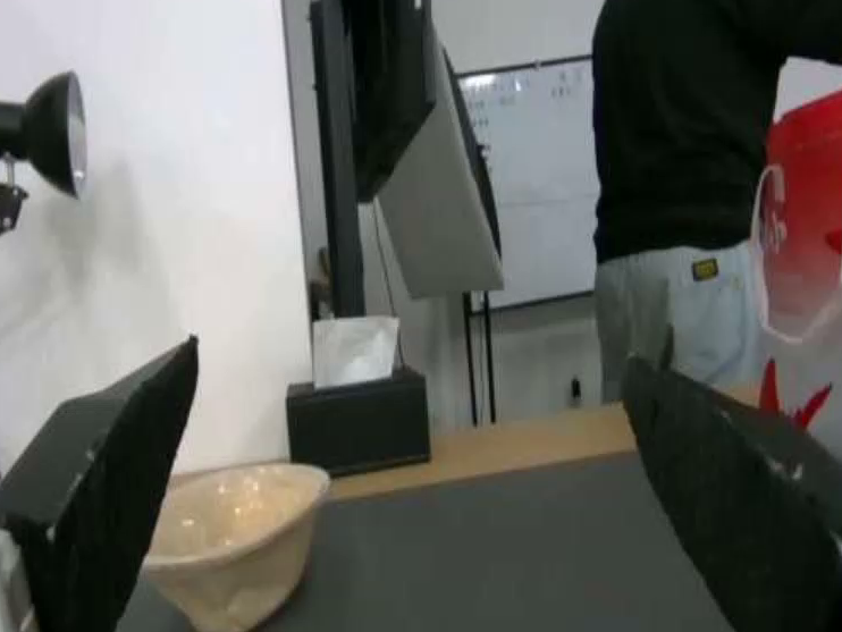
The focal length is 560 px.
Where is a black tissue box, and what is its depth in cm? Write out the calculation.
Pixel: (361, 427)
Edge pixels: (289, 434), (426, 413)
Apparent size = √((426 - 289)² + (434 - 413)²) = 139 px
True size ≈ 19.3 cm
Distance from the camera = focal length × true size / apparent size = 560 × 19.3 / 139 = 77.8 cm
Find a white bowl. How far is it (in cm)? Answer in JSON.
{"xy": [228, 552], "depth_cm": 39.1}
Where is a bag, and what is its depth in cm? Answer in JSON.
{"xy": [833, 197], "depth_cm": 48.5}
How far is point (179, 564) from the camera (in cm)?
38.7
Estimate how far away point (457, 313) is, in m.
3.228
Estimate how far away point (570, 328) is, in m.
3.216
